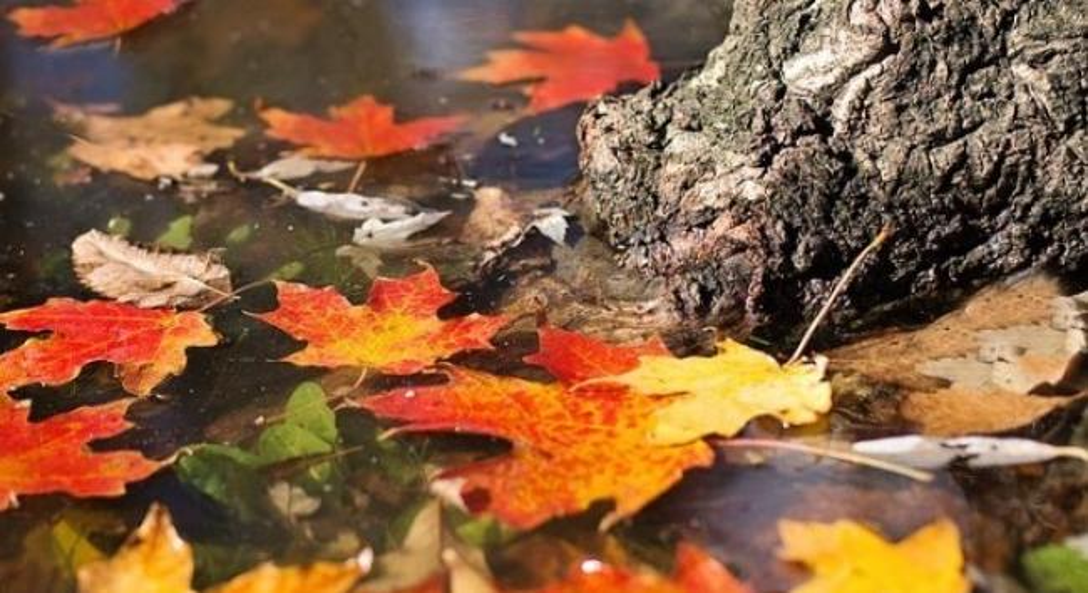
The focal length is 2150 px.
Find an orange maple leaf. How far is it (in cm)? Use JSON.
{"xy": [549, 436], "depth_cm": 60.6}
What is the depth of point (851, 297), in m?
0.673
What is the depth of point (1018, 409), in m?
0.613
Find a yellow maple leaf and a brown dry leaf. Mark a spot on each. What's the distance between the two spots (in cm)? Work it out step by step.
Yellow maple leaf: at (725, 391), depth ≈ 62.5 cm
Brown dry leaf: at (153, 138), depth ≈ 84.0 cm
Gap in the image plane ≈ 22.4 cm
Depth gap = 84.0 - 62.5 = 21.5 cm
Distance = √(gap in the image plane² + depth gap²) = √(22.4² + 21.5²) = 31.0 cm
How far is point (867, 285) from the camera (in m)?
0.675
